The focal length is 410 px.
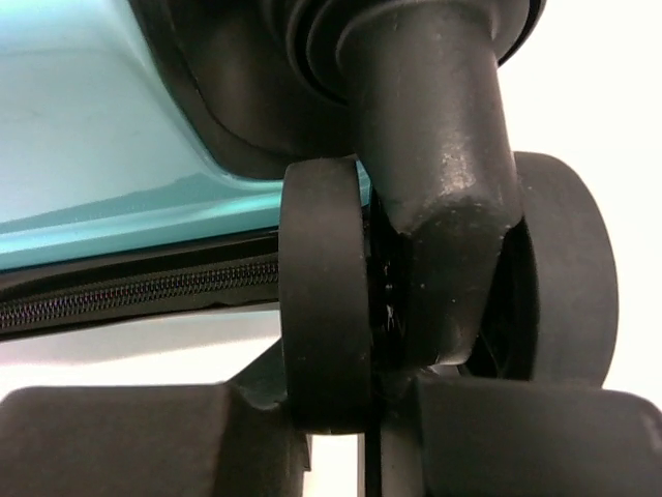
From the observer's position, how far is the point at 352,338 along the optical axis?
0.250 feet

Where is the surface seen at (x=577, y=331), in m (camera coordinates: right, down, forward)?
(0.047, 0.015, 0.078)

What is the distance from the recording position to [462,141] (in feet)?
0.239

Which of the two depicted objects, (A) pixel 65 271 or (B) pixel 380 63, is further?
(A) pixel 65 271

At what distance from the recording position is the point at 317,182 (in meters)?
0.085

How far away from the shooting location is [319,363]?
3.01 inches

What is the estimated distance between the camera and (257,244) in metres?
0.167

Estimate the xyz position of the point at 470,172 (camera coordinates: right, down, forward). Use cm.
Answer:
(2.4, -1.4, 7.2)

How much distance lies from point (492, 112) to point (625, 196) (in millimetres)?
240

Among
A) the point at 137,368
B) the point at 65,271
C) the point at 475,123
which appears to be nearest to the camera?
the point at 475,123

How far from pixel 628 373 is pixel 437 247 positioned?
8.76 inches

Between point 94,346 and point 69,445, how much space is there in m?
0.239

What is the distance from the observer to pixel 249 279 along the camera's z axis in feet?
0.556

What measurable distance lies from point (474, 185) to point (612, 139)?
0.263 m

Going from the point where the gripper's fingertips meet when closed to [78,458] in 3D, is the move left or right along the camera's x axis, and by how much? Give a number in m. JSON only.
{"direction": "left", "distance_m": 0.018}

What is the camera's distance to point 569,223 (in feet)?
0.267

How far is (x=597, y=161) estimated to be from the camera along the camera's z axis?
0.266 m

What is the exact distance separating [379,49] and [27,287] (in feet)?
0.560

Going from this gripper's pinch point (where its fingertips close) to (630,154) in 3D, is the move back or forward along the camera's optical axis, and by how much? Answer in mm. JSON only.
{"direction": "forward", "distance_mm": 118}

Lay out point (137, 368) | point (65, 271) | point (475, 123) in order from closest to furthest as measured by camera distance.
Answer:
point (475, 123), point (65, 271), point (137, 368)

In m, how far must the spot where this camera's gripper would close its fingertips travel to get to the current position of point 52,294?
0.117

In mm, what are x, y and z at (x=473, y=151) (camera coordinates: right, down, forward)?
(25, -18, 73)

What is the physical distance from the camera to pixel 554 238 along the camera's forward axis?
0.080 m

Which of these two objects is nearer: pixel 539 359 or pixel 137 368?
pixel 539 359

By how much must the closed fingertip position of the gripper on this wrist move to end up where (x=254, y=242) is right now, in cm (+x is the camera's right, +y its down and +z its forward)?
(-3.1, -2.8, 1.8)

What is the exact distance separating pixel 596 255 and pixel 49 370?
0.273 metres

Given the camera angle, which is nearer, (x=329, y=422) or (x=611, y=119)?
(x=329, y=422)
